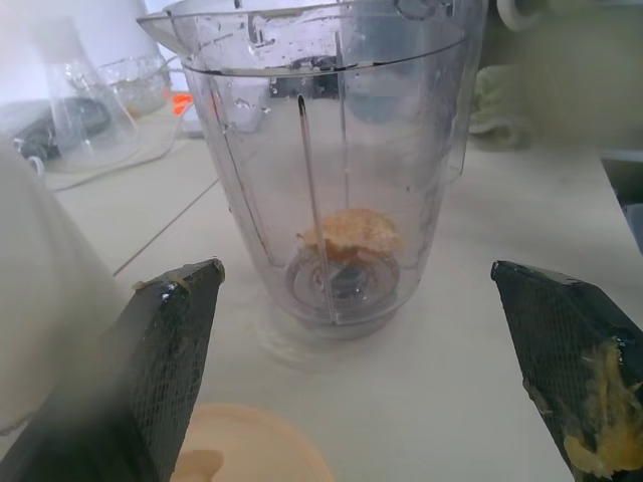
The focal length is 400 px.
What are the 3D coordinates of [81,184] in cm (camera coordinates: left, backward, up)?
(27.9, -46.2, 6.8)

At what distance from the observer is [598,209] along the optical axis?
33.5 cm

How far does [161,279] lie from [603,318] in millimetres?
79

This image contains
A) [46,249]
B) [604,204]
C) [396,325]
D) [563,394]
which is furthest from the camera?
[604,204]

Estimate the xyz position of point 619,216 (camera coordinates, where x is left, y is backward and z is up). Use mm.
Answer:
(-250, -325, 22)

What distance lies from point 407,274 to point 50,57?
492 mm

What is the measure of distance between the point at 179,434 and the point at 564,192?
39.2 centimetres

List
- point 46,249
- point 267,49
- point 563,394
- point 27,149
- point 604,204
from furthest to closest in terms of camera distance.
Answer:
point 27,149 > point 604,204 > point 46,249 > point 267,49 > point 563,394

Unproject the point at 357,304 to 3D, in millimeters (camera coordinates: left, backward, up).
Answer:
(-21, -221, -35)

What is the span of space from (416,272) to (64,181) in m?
0.444

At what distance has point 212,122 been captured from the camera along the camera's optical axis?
169mm

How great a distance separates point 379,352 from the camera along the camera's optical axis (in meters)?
0.230

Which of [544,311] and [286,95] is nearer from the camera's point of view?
[544,311]

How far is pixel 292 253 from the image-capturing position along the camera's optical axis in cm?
20.2

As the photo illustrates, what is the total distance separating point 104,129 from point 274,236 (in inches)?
17.24

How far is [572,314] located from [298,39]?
0.364 feet

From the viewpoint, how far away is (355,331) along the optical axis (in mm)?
237

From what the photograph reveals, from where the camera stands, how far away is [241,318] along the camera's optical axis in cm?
26.5

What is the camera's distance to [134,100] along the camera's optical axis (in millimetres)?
624

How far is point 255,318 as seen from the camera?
0.263m

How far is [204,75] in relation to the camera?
0.153 metres

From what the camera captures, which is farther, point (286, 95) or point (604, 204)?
point (604, 204)

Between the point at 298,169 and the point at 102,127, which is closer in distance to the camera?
the point at 298,169
